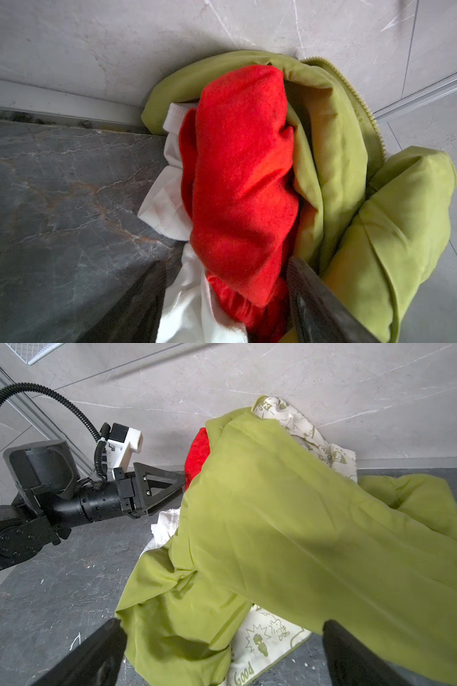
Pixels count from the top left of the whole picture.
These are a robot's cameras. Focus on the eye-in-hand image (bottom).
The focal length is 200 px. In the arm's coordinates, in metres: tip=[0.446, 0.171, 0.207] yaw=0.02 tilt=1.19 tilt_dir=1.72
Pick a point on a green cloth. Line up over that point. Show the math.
Green cloth: pixel (291, 519)
Going straight down, the gripper lands at: (271, 667)
Error right in the picture ≈ 0.051 m
Error up in the picture ≈ 0.107 m
Picture right, in the arm's axes = (cos(yaw), sin(yaw)) = (cos(0.02), sin(0.02)) = (1.000, 0.020)
Picture up, in the arm's axes = (-sin(yaw), cos(yaw)) = (-0.020, 1.000)
Move = error right * picture right + error up * picture up = 0.051 * (1.000, 0.020) + 0.107 * (-0.020, 1.000) = (0.049, 0.108) m
Goal = tip + move = (0.446, 0.171) + (0.049, 0.108) = (0.495, 0.279) m
Distance to move = sqrt(0.049^2 + 0.108^2) = 0.119 m
Lined up to begin with (within 0.02 m)? 0.119 >= 0.02, so no
